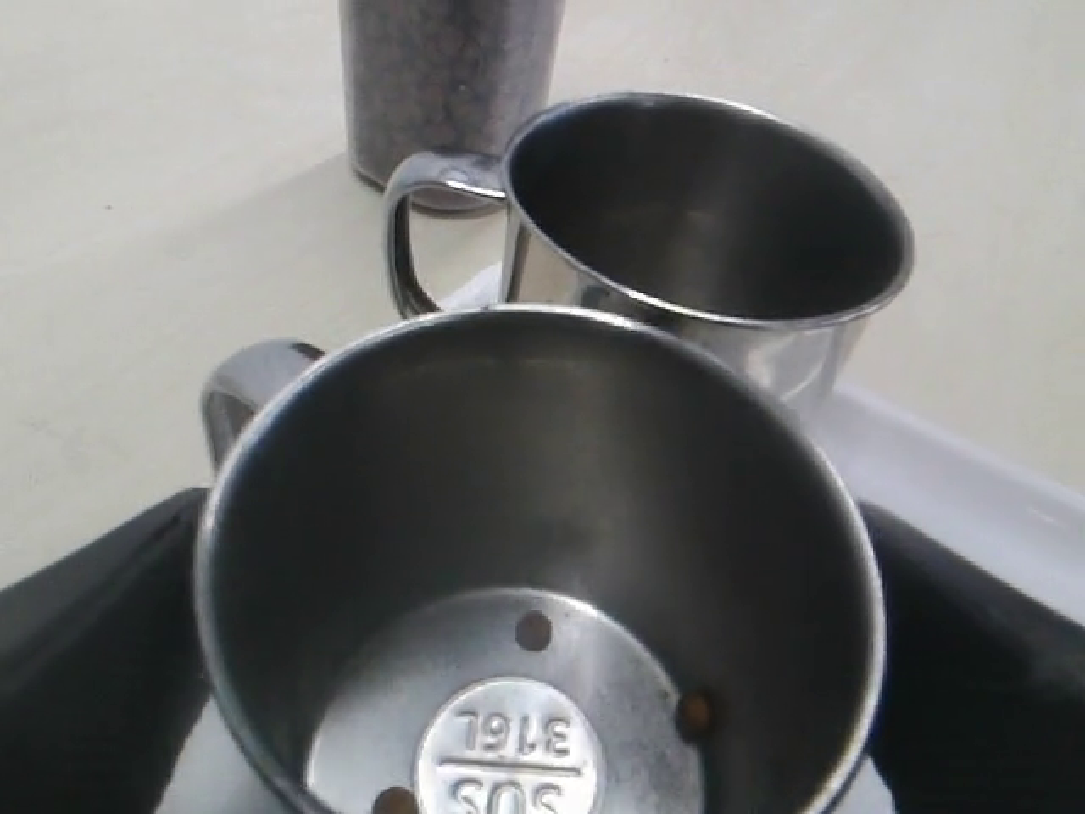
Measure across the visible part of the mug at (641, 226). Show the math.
Real size ≈ 9.6 cm
Endpoints: (399, 166), (899, 291)
Apparent size = √((899 − 399)² + (291 − 166)²) = 515 px
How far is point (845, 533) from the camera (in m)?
0.098
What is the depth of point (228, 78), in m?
0.312
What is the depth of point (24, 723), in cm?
7.3
